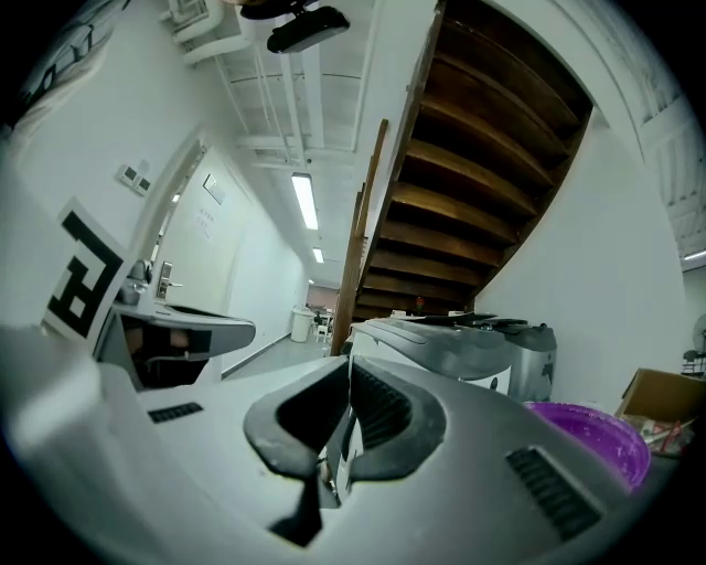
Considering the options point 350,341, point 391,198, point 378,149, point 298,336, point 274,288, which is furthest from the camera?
point 298,336

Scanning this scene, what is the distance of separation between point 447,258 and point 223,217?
6.647ft

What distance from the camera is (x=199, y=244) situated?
1.023m

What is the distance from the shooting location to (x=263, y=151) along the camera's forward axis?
1.420 meters

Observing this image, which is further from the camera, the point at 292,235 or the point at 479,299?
the point at 292,235

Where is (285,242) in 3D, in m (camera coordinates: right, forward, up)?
(-1.253, 2.952, 0.653)

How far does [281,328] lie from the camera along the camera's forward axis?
3.435 metres

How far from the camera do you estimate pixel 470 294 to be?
1.533 metres

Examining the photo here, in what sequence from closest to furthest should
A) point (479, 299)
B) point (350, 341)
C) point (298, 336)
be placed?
point (350, 341) < point (479, 299) < point (298, 336)

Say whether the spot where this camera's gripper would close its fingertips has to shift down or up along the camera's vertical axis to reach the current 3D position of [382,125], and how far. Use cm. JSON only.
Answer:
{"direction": "up", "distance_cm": 111.0}

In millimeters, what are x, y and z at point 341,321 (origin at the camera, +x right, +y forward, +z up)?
(-97, 1470, -404)

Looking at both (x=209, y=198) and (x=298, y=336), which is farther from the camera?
(x=298, y=336)

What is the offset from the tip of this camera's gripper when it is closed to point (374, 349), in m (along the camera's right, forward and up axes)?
(0.085, 0.445, -0.200)

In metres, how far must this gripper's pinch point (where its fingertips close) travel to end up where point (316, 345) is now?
4.062

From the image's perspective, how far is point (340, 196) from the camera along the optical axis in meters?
2.155

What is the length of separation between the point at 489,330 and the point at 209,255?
1842mm

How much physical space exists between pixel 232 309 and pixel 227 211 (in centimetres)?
106.0

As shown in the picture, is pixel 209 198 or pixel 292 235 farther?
pixel 292 235

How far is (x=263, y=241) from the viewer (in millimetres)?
2126

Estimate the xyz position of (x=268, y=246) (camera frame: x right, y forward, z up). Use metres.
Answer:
(-1.256, 2.326, 0.458)

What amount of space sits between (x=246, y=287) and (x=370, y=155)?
1.998 m

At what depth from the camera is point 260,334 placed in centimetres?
243.9

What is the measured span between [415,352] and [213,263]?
1666 mm

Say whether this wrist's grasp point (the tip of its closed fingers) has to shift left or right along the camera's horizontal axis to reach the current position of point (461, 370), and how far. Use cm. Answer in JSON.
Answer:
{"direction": "right", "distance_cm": 28.2}

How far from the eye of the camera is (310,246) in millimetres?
4025

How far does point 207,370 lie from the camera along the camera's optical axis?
1212mm

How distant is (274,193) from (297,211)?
56.4cm
